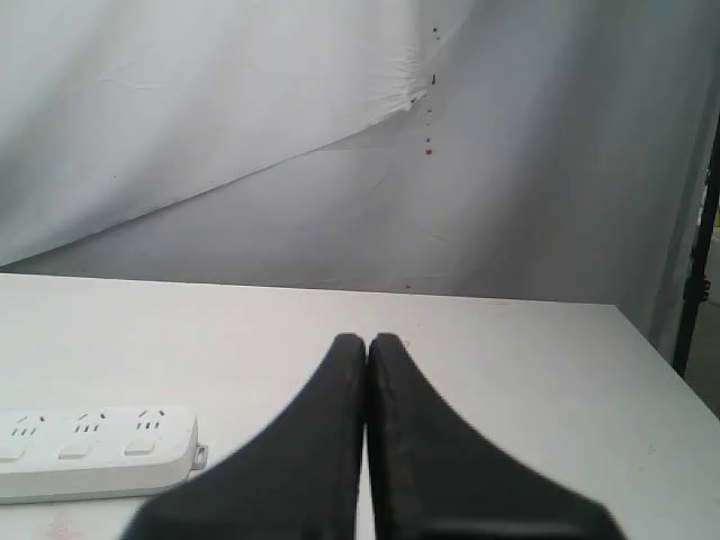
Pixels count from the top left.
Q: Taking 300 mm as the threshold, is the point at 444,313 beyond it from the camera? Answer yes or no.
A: yes
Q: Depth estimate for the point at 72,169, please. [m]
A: 0.772 m, roughly.
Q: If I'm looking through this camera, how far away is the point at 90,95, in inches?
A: It's roughly 28.8 in from the lens.
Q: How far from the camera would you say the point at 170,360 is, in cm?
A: Approximately 53.3 cm.
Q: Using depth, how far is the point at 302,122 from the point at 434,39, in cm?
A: Roughly 20.1 cm.
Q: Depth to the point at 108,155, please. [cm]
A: Close to 76.3 cm.
